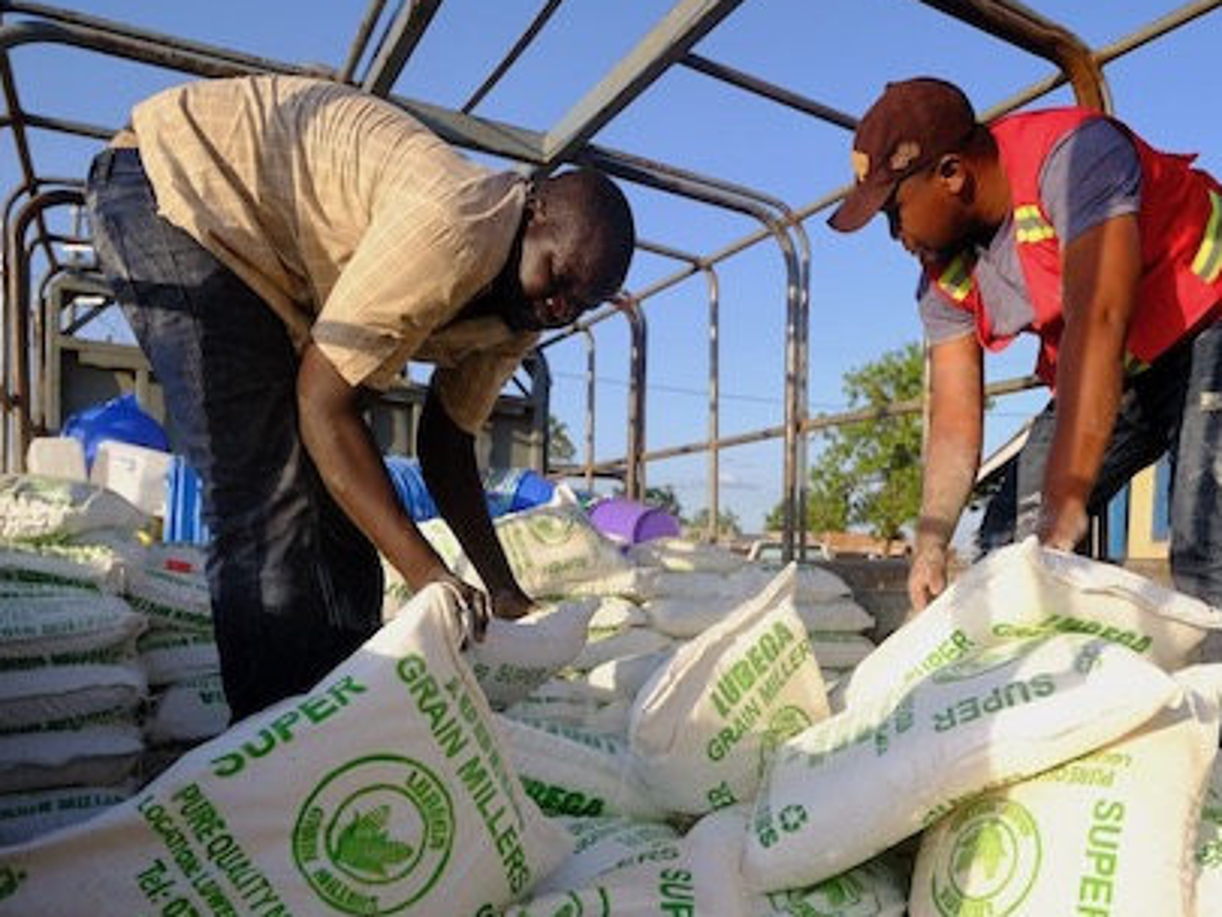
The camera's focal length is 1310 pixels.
Nearer to camera: the sack of maize flour at (251,852), or the dark trousers at (239,447)?
the sack of maize flour
i need the depth for the man in striped shirt at (330,324)
I need it in m.
~1.6 m
